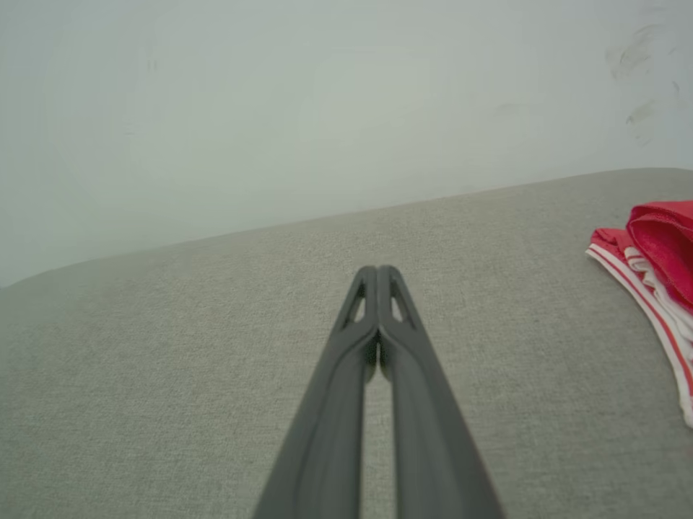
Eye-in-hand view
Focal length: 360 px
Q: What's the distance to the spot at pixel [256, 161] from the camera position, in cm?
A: 65.1 centimetres
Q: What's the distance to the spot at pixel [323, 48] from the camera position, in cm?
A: 54.1 centimetres
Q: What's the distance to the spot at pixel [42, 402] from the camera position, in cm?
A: 30.2 centimetres
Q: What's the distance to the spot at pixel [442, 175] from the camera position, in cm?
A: 60.4 centimetres
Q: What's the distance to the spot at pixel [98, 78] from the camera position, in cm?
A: 62.9 centimetres
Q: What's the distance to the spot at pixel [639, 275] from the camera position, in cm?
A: 23.7 centimetres
